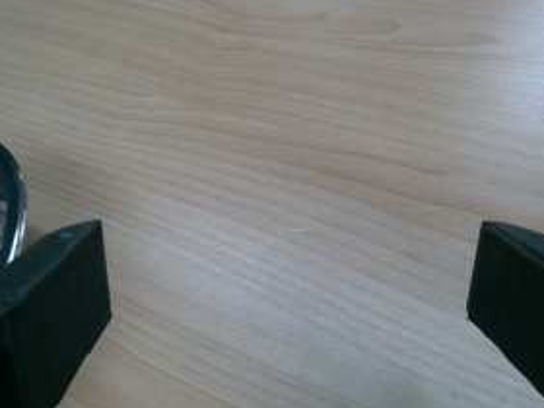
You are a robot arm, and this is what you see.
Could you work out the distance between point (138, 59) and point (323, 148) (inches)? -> Best guess: 5.3 in.
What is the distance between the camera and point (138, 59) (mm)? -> It's roughly 254 mm from the lens.
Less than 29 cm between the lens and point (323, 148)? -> yes
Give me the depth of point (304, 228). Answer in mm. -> 172 mm, roughly.
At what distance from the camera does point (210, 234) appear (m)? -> Approximately 0.176 m.
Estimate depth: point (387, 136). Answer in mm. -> It's 194 mm away.
